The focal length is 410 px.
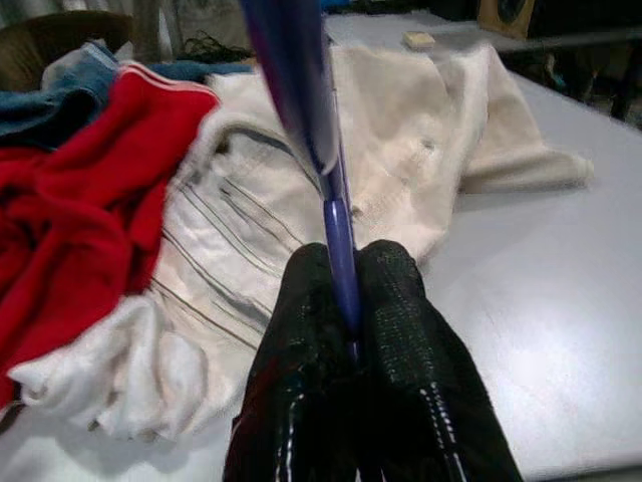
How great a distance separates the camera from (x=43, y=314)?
0.646 feet

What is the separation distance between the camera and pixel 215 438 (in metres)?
0.184

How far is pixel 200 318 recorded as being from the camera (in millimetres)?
214

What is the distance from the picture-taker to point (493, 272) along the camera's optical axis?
248mm

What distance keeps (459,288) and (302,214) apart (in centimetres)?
10.3

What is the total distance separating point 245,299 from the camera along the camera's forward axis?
0.215 metres

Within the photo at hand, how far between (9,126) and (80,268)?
0.143 metres

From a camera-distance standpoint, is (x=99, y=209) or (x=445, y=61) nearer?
(x=99, y=209)

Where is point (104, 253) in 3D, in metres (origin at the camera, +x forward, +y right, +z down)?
(0.201, -0.108, 0.008)

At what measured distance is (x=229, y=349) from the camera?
203 mm

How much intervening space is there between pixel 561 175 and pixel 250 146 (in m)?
0.233

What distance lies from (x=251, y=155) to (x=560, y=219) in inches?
8.56

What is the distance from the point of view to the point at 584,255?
258 millimetres

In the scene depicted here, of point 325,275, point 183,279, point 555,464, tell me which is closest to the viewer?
point 325,275

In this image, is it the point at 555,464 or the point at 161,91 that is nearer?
the point at 555,464

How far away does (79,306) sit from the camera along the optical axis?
19.7 centimetres

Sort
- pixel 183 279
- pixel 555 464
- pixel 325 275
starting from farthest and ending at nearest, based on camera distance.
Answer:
pixel 183 279
pixel 555 464
pixel 325 275

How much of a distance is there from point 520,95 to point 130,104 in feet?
0.961

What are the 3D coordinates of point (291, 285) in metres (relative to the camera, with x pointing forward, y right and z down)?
(0.079, -0.006, 0.009)

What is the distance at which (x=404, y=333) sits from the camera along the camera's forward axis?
62 mm

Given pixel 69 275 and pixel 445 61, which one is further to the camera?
pixel 445 61

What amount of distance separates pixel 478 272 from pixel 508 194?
0.095 metres

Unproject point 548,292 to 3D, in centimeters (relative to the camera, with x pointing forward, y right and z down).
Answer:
(23.6, 13.2, 3.3)
